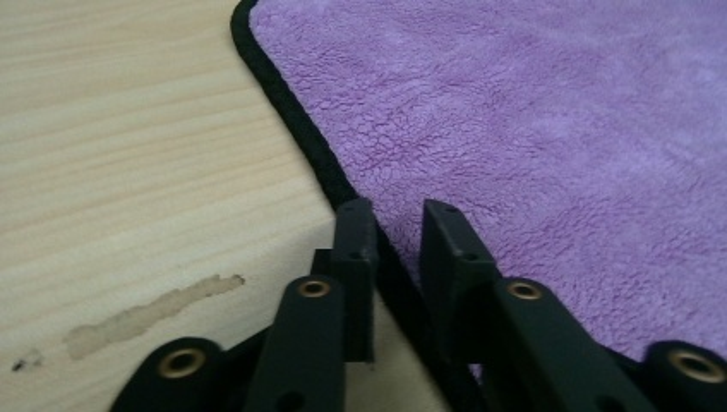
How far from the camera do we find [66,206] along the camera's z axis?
115 millimetres

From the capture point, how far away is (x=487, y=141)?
14.5cm

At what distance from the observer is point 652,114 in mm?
163

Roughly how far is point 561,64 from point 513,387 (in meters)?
0.167

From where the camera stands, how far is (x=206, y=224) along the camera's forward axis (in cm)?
11.6

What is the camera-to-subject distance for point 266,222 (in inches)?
4.65

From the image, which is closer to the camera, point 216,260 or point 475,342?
point 475,342

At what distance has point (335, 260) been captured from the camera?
0.073 m

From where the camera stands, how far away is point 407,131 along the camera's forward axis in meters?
0.144

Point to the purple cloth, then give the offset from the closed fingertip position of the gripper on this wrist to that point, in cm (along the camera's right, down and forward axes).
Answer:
[532,129], offset (5.9, -3.8, 3.8)

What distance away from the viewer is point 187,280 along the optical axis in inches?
4.17

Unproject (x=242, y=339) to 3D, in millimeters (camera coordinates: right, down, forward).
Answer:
(-32, 36, 99)

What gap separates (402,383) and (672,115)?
0.168 metres

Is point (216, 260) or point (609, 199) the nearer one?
point (216, 260)

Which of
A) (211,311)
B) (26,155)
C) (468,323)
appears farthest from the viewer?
(26,155)

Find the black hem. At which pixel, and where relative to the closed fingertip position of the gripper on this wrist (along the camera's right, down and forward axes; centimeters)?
(292, 110), offset (-3.8, -4.3, 3.1)

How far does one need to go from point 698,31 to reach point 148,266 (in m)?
0.290

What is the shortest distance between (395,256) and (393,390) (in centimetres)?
3.4

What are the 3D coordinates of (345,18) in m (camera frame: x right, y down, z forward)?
(-0.008, -0.092, 0.182)
